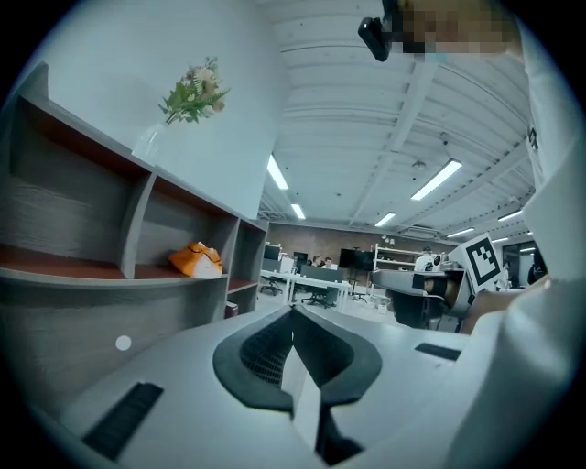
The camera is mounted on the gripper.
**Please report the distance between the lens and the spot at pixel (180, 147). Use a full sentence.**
The estimated depth of the spot at pixel (180, 147) from the camera is 0.33 meters.

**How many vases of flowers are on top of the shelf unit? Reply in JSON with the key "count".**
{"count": 1}

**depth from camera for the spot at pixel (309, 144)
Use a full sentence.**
From the look of it, the spot at pixel (309, 144) is 2.00 meters from the camera.

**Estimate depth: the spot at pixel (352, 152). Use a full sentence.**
Seen from the camera, the spot at pixel (352, 152) lies at a depth of 1.98 meters.

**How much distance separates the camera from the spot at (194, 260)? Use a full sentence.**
Seen from the camera, the spot at (194, 260) lies at a depth of 0.32 meters.

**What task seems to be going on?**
Someone seems to be using a hand-held gripper near a shelf unit in an office, perhaps to pick up or place an item.

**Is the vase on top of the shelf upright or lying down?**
The vase is standing upright with flowers in it.

